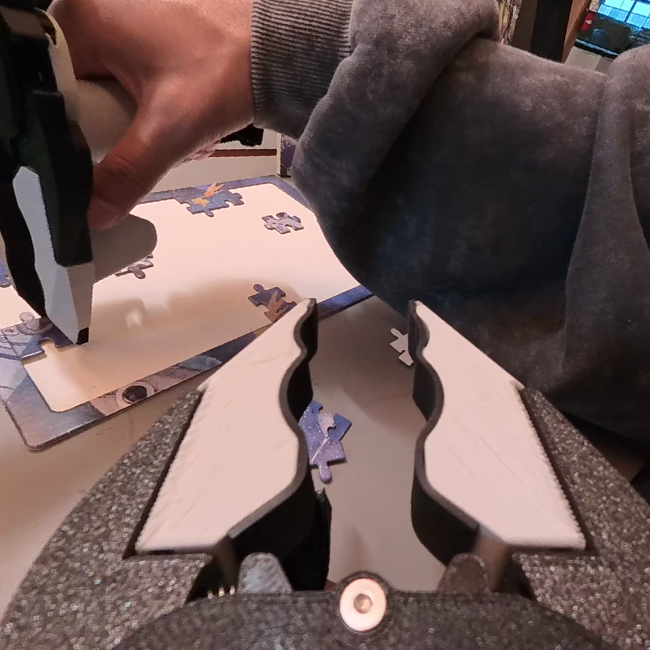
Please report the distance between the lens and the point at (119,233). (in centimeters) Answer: ~23.3 cm
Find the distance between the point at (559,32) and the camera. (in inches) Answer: ~56.7 in
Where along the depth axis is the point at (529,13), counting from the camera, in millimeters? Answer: ~540 mm
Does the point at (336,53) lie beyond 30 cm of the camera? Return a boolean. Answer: False
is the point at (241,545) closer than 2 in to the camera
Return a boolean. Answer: False
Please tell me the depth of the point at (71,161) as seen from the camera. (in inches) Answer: ~7.1 in
